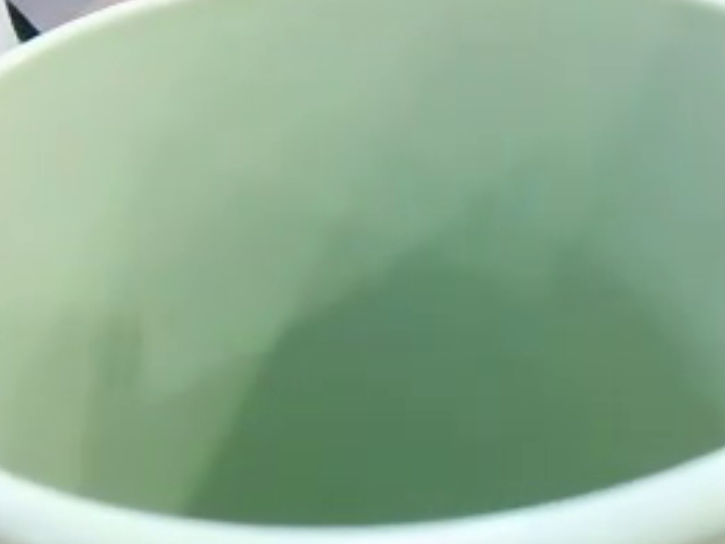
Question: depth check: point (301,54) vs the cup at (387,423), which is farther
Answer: cup at (387,423)

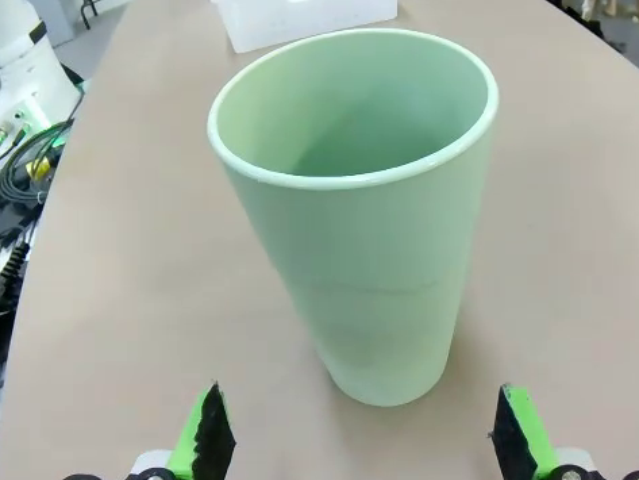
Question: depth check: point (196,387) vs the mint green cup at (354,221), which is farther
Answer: point (196,387)

